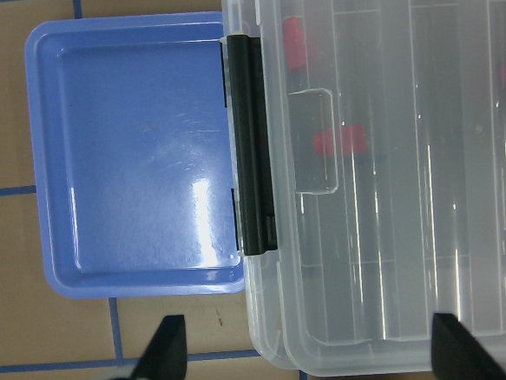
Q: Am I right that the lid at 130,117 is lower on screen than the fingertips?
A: No.
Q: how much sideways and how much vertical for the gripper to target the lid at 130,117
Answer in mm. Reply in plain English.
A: The offset is 200 mm left and 91 mm up.
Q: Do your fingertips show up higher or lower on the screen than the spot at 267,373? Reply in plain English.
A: The fingertips are higher in the image.
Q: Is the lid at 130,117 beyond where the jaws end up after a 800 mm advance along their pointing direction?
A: no
